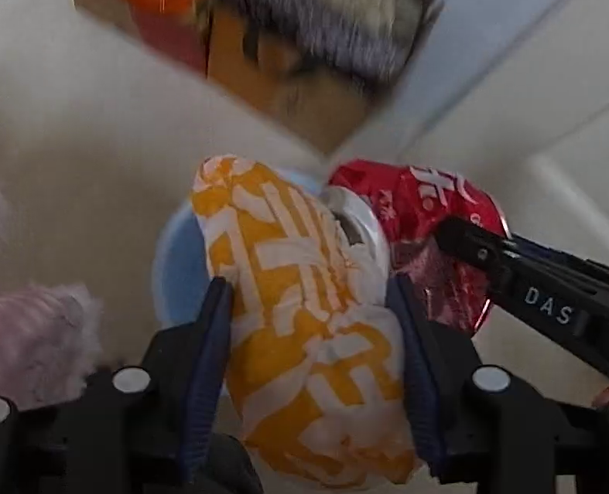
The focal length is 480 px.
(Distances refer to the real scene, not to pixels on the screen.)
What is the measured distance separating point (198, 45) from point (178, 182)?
0.748 ft

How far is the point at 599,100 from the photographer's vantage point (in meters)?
0.457

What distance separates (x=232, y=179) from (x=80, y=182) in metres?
0.685

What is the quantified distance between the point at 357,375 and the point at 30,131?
2.675ft

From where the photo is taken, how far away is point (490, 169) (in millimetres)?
695

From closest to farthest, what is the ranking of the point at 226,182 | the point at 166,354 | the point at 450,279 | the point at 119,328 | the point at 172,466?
the point at 172,466
the point at 166,354
the point at 226,182
the point at 450,279
the point at 119,328

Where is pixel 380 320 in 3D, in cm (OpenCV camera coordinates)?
(1.8, 1.8, 11.3)

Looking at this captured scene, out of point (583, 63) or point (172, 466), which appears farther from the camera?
point (583, 63)

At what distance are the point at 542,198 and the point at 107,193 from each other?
69.9cm

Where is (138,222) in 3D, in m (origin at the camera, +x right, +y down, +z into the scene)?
(-0.269, -0.035, 0.744)

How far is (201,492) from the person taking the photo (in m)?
0.243

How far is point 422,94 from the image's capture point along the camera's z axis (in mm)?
810

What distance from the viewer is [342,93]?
2.020 ft

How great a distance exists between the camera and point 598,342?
130 millimetres

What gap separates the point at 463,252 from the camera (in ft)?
0.733

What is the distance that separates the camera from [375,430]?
10.1 centimetres

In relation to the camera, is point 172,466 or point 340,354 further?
point 340,354
